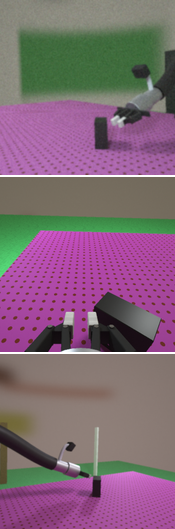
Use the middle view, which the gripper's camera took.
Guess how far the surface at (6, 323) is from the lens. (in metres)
0.212 m
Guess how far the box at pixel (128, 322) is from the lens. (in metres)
0.144 m
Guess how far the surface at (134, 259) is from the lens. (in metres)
0.438 m
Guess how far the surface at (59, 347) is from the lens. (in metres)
0.183 m
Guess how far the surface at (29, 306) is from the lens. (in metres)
0.247 m
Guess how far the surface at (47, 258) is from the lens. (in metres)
0.416 m
